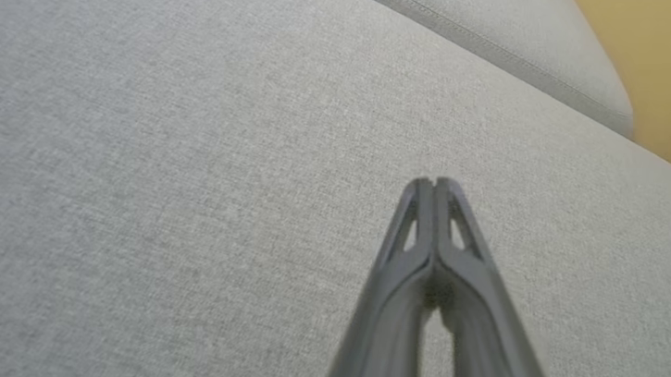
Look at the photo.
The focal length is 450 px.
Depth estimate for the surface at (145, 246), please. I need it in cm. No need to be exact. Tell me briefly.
The depth of the surface at (145, 246) is 19 cm.

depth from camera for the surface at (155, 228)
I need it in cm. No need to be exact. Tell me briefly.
The surface at (155, 228) appears at a camera distance of 19 cm.

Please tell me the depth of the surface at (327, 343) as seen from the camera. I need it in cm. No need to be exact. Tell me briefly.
The surface at (327, 343) is at a depth of 19 cm.

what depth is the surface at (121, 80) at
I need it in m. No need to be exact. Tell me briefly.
The camera is separated from the surface at (121, 80) by 0.23 m.

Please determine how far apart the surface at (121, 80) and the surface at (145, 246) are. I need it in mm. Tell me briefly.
The surface at (121, 80) and the surface at (145, 246) sit about 91 mm from each other.

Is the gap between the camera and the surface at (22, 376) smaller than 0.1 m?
No.

